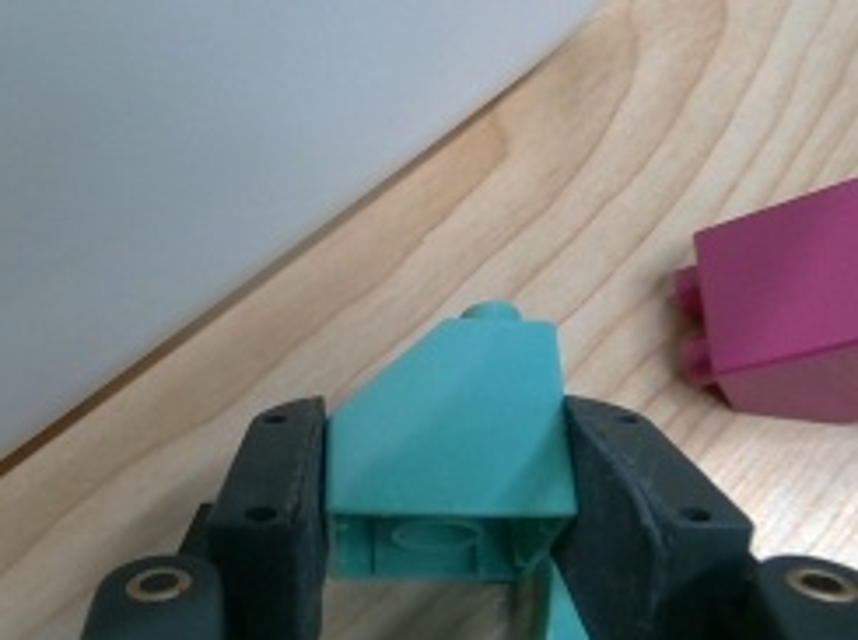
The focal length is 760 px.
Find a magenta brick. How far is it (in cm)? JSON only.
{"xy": [803, 347], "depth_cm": 12.3}
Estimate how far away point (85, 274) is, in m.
0.097
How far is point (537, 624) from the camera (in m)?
0.116
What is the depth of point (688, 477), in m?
0.079
